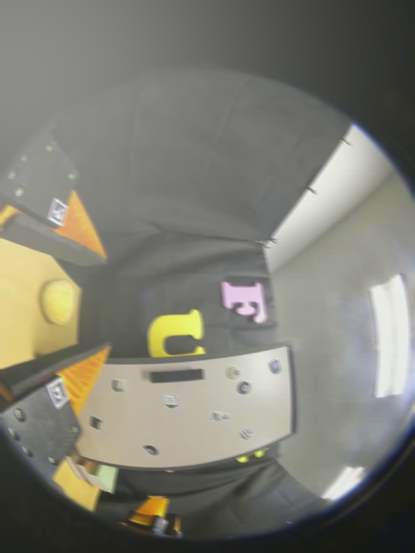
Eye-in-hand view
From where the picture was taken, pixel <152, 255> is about 115 cm away.
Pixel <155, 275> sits 110 cm from the camera.
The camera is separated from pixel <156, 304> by 102 cm.
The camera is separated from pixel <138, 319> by 95 cm.
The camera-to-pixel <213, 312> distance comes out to 113 cm.
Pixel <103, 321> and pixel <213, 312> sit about 71 cm from each other.
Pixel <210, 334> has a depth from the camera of 106 cm.
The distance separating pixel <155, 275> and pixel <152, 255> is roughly 14 cm.
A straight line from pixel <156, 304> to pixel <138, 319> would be 14 cm long.
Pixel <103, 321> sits 88 cm from the camera.
